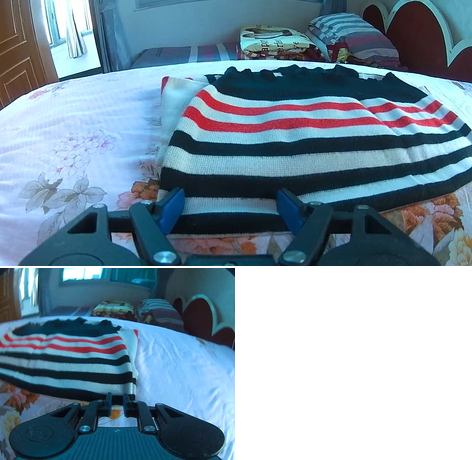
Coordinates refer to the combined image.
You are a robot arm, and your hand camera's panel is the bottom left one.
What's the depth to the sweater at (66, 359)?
17.2 cm
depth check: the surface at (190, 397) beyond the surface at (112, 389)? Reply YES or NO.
YES
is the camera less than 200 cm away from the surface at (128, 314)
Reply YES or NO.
YES
